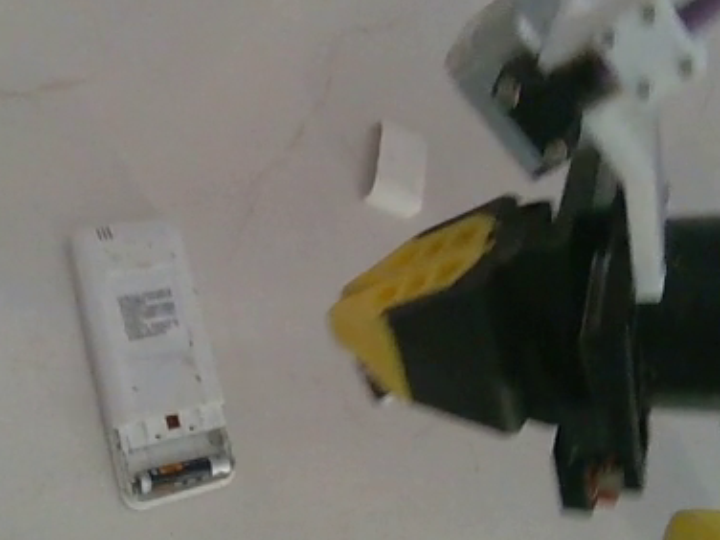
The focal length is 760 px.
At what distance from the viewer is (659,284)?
0.20m

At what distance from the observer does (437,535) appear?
0.40m

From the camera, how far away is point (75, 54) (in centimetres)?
37.2

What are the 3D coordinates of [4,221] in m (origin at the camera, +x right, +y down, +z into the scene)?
(-0.162, -0.022, 0.328)

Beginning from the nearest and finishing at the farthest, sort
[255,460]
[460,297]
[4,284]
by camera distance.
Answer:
[460,297], [4,284], [255,460]

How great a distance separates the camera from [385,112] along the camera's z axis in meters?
0.48

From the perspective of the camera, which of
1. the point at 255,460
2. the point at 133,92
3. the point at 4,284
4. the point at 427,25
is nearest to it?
the point at 4,284

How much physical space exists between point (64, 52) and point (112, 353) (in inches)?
6.35

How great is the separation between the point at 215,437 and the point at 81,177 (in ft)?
0.46

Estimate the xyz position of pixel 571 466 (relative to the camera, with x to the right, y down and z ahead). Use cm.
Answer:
(5.7, 5.3, 21.2)

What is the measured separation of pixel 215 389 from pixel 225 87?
0.571 feet

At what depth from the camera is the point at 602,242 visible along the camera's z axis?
219mm

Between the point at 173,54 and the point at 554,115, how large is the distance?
0.28m

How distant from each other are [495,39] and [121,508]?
0.818 feet

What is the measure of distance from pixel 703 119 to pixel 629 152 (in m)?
0.54

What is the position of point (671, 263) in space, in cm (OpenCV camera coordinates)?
(8.2, -0.2, 21.0)

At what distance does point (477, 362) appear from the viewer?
230 millimetres

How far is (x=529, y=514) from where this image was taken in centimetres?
43.8

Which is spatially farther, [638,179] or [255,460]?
[255,460]

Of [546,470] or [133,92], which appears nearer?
[133,92]

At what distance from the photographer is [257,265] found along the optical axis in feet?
1.29

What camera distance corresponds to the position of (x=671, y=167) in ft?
2.03
